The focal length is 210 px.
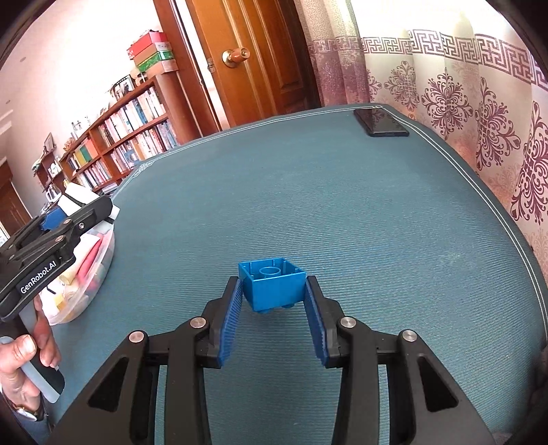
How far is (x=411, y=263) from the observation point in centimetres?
14.1

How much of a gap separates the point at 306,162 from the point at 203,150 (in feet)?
0.904

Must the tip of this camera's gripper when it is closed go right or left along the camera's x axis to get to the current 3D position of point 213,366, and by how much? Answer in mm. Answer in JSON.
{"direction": "left", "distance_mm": 21}

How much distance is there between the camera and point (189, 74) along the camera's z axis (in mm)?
990

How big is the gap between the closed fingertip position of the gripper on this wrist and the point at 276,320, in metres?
0.035

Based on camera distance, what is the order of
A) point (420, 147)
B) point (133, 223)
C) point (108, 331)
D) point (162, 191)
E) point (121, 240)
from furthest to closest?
1. point (162, 191)
2. point (133, 223)
3. point (121, 240)
4. point (420, 147)
5. point (108, 331)

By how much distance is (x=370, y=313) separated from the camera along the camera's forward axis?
0.127 meters

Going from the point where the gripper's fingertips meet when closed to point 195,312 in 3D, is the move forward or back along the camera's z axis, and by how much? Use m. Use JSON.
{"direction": "forward", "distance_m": 0.036}

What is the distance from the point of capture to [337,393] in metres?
0.096

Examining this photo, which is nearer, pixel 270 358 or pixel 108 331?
pixel 270 358

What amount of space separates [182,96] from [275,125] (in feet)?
3.425

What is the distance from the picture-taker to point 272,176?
284mm

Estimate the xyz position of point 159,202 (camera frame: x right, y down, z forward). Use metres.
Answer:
(-0.196, -0.046, 0.332)

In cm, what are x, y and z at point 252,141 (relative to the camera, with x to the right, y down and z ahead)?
(-3.6, -17.8, 40.3)

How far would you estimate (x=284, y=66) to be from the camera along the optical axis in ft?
2.289

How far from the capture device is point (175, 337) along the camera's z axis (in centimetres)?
6.5

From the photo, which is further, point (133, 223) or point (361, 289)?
point (133, 223)

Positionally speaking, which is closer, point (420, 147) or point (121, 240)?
point (420, 147)

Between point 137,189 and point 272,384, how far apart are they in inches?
18.94

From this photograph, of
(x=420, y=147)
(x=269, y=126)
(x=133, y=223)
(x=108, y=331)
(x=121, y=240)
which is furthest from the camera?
(x=269, y=126)

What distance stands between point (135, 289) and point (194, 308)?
0.095 meters

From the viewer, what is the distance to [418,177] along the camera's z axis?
207 millimetres

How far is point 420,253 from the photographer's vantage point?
0.473ft

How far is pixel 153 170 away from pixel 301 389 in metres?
0.560

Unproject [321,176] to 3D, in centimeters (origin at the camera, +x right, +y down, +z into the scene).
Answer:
(6.4, -6.6, 25.5)

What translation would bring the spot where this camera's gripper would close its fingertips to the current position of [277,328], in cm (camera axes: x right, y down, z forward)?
(0.4, 3.6, 1.0)

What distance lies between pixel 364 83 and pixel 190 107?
111.9 cm
